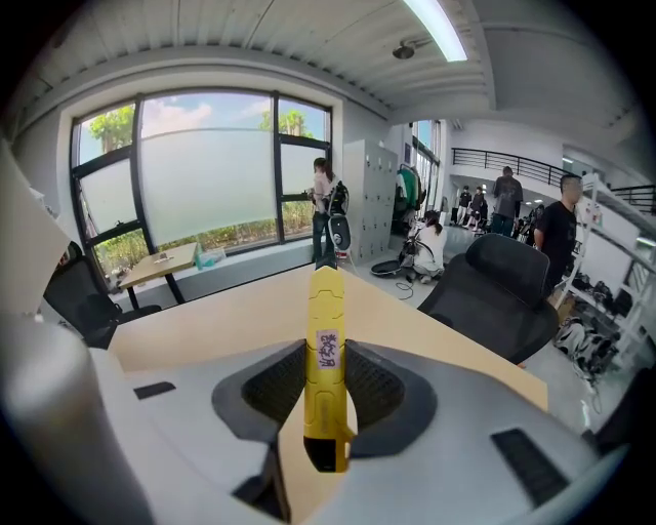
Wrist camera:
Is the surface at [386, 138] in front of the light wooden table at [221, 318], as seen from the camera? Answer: No.
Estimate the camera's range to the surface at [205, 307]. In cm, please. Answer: 49.0 centimeters.
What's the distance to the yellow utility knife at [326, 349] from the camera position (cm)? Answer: 10.3 centimeters.
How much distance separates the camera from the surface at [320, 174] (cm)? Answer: 181.4 centimeters.
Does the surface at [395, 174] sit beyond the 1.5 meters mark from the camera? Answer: Yes.
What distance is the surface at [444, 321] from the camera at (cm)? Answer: 55.4 centimeters.
